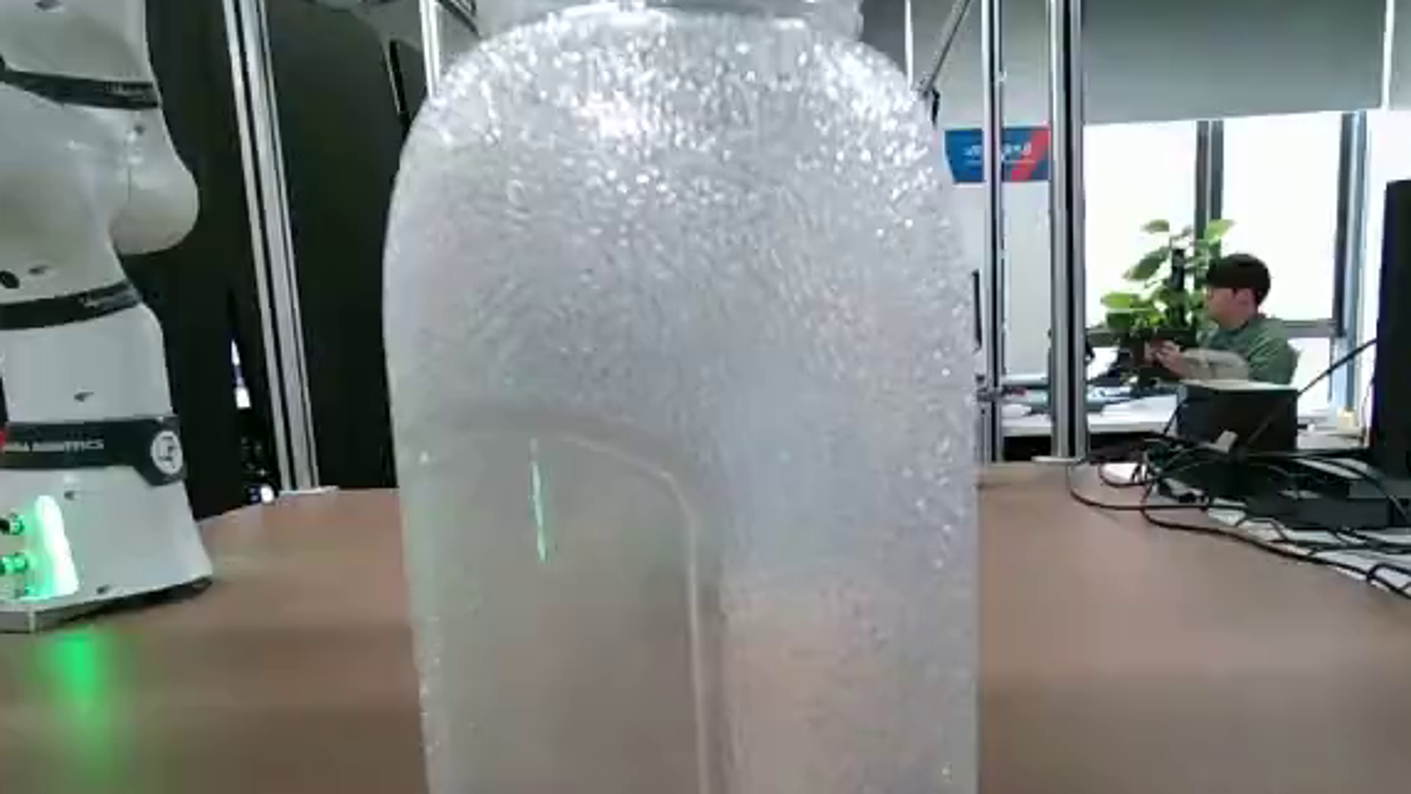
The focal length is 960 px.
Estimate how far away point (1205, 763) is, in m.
0.410
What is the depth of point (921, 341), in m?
0.127
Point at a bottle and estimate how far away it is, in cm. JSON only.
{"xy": [689, 511], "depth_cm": 11.8}
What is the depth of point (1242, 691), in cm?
48.9
